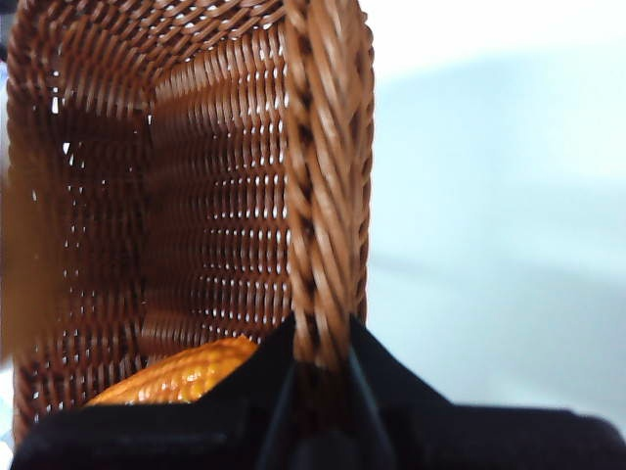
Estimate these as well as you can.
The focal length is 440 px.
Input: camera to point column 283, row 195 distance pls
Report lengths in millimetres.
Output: 196 mm
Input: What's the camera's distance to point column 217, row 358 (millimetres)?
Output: 168 mm
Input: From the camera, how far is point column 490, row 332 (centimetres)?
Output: 25.8 cm
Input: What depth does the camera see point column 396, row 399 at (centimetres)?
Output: 8.1 cm
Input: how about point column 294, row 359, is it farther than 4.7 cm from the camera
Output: Yes
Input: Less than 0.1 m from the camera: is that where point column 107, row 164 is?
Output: No
